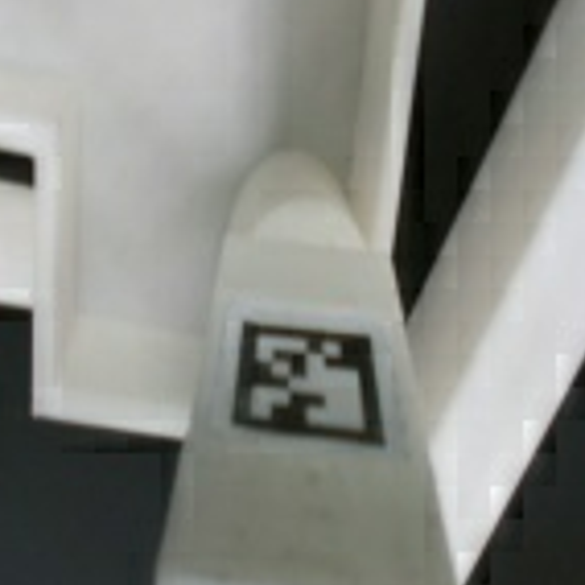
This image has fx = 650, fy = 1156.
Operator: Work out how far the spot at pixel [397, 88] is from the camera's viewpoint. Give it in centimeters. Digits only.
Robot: 13.0
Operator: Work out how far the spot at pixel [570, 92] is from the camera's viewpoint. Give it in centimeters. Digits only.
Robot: 14.3
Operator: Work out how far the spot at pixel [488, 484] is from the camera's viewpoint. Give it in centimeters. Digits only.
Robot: 14.7
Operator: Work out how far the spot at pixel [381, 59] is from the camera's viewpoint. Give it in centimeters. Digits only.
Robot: 14.0
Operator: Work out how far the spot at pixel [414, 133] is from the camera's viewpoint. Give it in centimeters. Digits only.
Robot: 16.1
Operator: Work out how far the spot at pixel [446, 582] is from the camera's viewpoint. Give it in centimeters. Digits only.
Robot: 6.8
